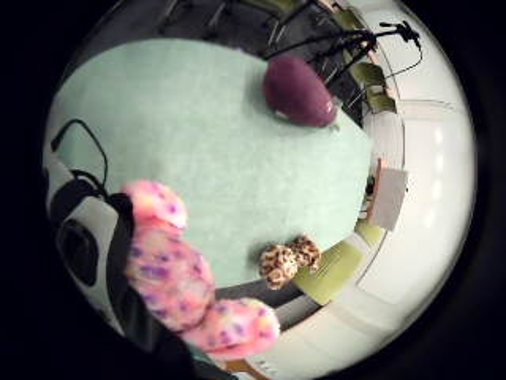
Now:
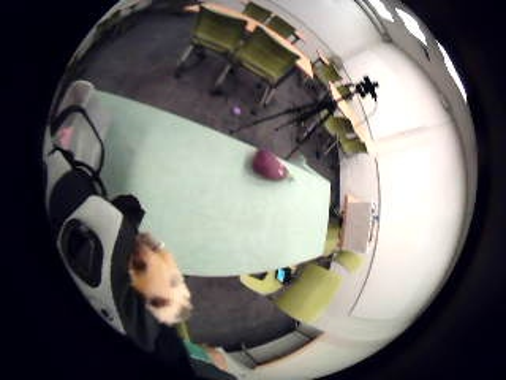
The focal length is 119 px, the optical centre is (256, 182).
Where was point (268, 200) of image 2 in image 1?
[305, 158]
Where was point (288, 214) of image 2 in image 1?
[332, 183]
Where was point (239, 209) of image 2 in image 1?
[249, 182]
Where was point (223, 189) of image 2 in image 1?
[206, 137]
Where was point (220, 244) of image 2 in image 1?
[217, 252]
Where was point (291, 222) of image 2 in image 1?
[334, 195]
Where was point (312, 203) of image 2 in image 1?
[357, 165]
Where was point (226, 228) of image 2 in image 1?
[225, 225]
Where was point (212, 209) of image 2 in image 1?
[185, 191]
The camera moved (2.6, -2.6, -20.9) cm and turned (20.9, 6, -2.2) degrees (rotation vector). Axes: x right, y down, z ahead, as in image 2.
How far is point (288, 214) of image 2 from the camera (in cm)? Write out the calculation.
Same point in image 1: (332, 183)
Lens distortion: too large to triangulate
Estimated depth ~ 46.8 cm
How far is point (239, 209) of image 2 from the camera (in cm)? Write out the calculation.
Same point in image 1: (249, 182)
Lens distortion: small
Corrected for the turn = (249, 182) rotated by (-20.9, -6, 2.2) degrees = (234, 227)
Shift in y = 227 - 209 = 18 px
Pixels from centre = 227 - 182 = 45 px
Depth = (focal length * move down - pixels from centre * move ahead) / shift = (119 * (-2.6) - 45 * (-20.9)) / 18 = (-309.4 - (-940.5)) / 18 = 631.1 / 18 = 35.1 cm
